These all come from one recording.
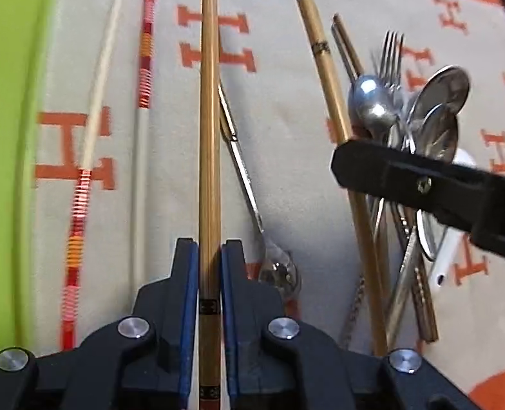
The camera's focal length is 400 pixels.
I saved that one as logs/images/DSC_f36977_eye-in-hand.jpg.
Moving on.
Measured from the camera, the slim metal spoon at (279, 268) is 8in away.
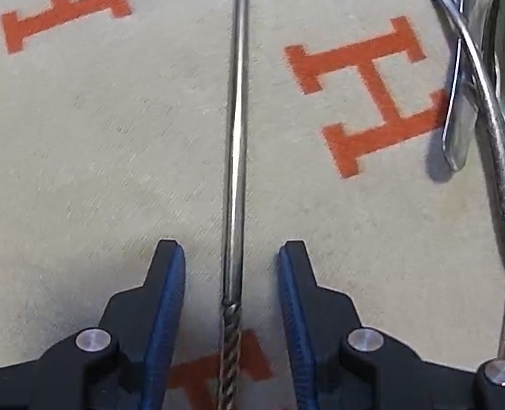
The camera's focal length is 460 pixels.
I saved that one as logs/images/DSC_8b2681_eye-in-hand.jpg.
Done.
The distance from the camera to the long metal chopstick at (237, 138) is 5in.
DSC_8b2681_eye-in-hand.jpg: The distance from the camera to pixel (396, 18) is 6in.
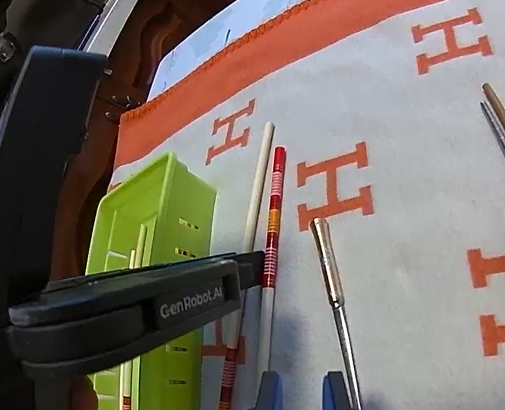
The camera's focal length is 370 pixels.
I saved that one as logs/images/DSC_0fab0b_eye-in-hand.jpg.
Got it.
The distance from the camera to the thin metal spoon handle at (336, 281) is 7in.
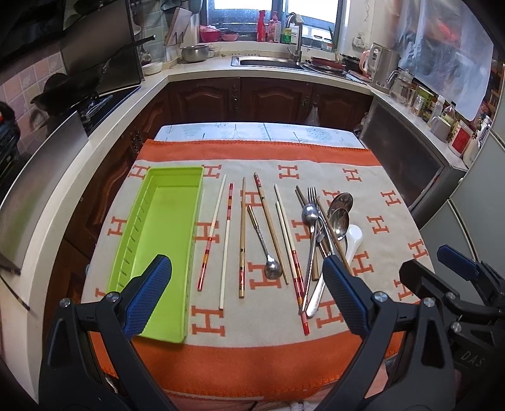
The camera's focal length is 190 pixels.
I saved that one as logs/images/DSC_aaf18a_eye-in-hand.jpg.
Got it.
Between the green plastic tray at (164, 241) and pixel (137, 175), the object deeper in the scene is pixel (137, 175).
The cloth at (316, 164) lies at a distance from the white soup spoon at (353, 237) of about 9in.
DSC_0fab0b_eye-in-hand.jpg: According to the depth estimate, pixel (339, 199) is 8in from the camera.
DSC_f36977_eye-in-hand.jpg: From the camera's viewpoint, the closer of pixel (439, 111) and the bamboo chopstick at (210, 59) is the bamboo chopstick at (210, 59).
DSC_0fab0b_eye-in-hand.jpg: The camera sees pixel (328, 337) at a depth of 7in.
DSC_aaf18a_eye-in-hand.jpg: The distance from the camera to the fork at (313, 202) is 15in.
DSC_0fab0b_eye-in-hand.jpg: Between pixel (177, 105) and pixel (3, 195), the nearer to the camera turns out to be pixel (3, 195).
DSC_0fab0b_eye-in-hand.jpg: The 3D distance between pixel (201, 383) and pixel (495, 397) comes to 7in.
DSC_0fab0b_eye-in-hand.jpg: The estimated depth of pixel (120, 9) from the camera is 23in.
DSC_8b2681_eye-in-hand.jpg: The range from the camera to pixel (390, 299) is 5in.
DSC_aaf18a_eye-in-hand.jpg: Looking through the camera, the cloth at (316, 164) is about 18in away.
